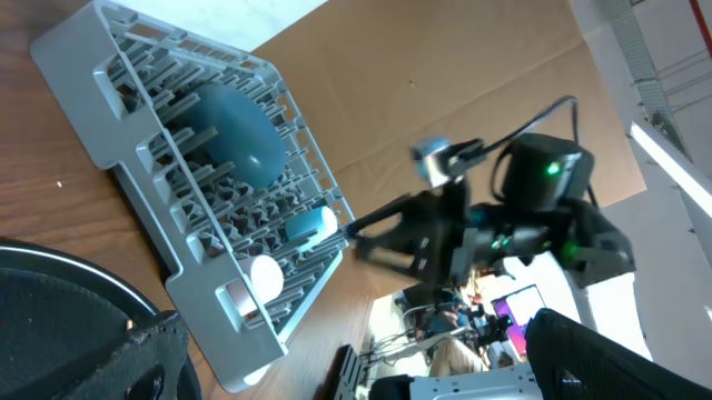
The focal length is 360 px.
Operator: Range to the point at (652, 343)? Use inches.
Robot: 138.3 inches.
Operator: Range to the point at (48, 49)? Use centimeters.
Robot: 39.3 centimeters.
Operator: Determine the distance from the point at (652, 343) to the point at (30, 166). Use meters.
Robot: 4.729 meters.
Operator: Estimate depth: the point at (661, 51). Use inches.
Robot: 105.2 inches.
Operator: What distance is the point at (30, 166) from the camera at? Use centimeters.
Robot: 35.1 centimeters.
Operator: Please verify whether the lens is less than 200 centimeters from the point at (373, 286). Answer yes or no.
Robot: Yes.
